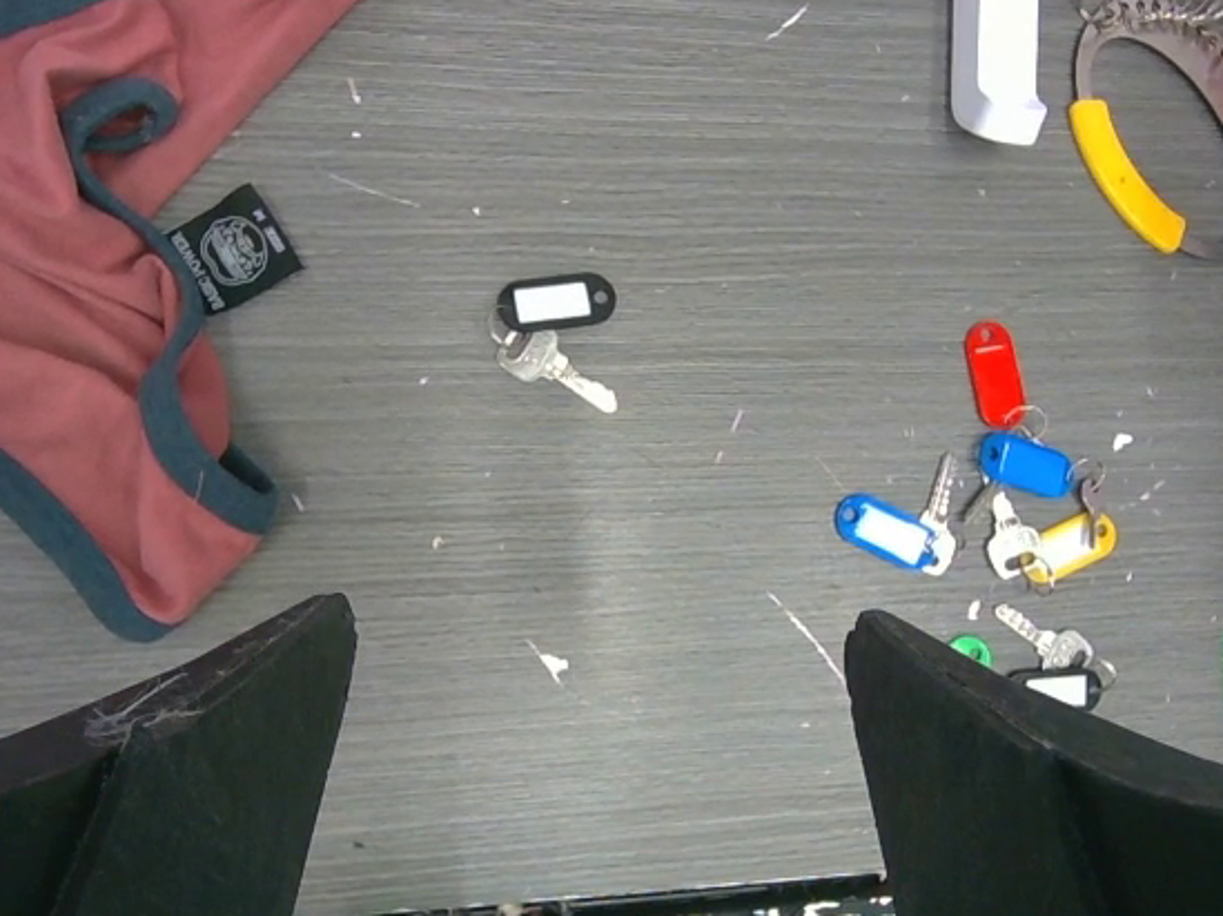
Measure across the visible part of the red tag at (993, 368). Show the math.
Real size ≈ 5.0 cm
Opposite edges: (983, 319), (1006, 428)
Size in pixels = sqrt((1006 - 983)^2 + (428 - 319)^2) = 111 px
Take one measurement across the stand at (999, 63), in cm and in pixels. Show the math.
Real size ≈ 3.5 cm
Opposite edges: (950, 63), (1036, 63)
Size in pixels = 1036 - 950 = 86 px
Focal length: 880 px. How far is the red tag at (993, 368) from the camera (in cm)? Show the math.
Depth = focal length * real size / size in pixels = 880 * 5.0 / 111 = 39.6 cm
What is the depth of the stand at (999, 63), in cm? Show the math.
Depth = focal length * real size / size in pixels = 880 * 3.5 / 86 = 35.8 cm
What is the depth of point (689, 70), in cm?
36.7
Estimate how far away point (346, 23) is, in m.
0.34
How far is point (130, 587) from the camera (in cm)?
31.5
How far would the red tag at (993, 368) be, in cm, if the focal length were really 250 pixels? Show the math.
Depth = focal length * real size / size in pixels = 250 * 5.0 / 111 = 11.3 cm
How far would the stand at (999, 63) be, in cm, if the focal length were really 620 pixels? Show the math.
Depth = focal length * real size / size in pixels = 620 * 3.5 / 86 = 25.2 cm
